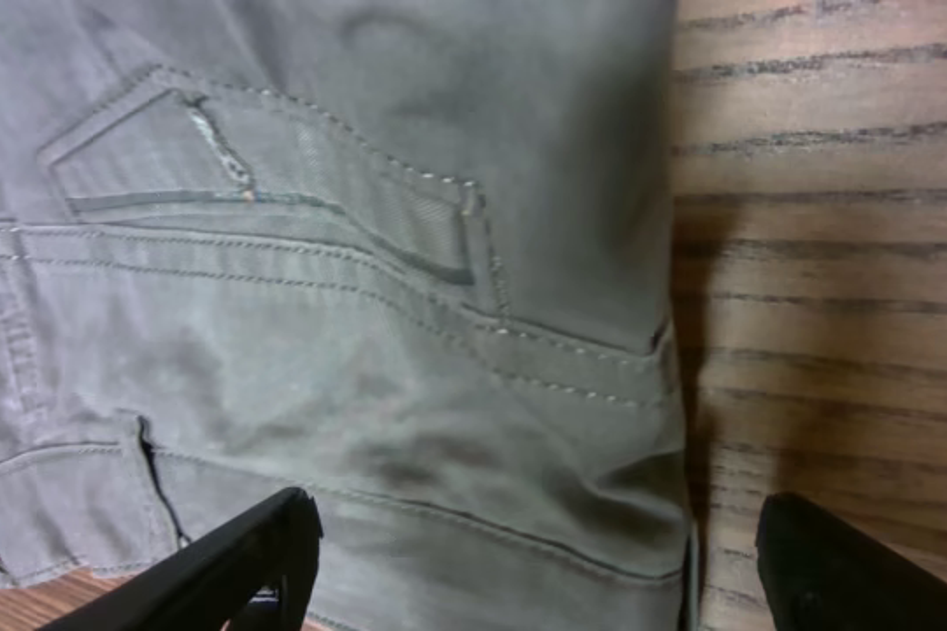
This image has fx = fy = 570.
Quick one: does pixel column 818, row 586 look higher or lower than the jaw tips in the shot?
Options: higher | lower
lower
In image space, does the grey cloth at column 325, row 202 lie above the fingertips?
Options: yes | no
yes
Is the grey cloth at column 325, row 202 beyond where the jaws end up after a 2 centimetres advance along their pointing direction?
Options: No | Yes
Yes
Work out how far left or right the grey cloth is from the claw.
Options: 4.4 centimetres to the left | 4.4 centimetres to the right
4.4 centimetres to the left
